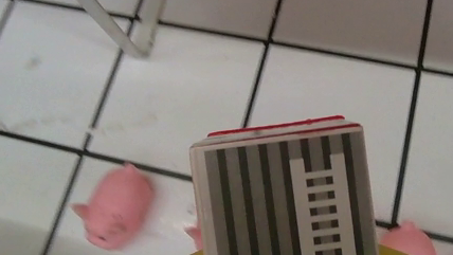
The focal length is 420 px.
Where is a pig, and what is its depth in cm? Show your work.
Pixel: (114, 213)
Edge pixels: (97, 186), (137, 230)
Span in pixels = sqrt((137 - 97)^2 + (230 - 186)^2) = 59 px
Physical span: about 3.4 cm
Depth = focal length * physical span / span in pixels = 420 * 3.4 / 59 = 24.2 cm
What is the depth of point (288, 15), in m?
0.287
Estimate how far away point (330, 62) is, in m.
0.273
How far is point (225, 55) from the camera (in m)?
0.282
